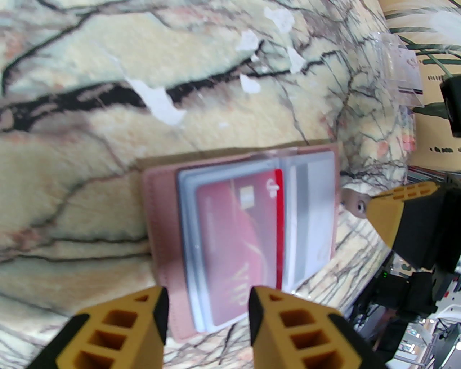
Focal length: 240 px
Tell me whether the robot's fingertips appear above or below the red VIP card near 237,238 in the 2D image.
below
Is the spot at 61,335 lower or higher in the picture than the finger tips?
lower
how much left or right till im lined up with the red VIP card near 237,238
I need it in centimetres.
right: 2.1
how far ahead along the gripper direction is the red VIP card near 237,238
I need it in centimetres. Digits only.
3.0
